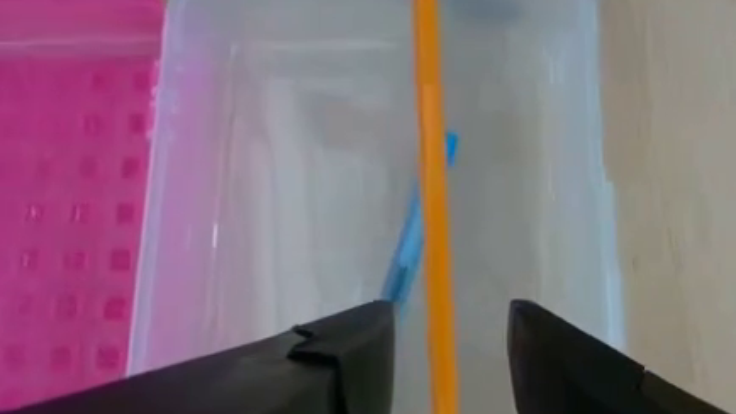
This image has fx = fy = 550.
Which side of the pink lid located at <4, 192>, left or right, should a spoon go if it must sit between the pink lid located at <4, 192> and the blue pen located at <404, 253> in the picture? Right
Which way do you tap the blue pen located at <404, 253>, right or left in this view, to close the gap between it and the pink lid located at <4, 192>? Left
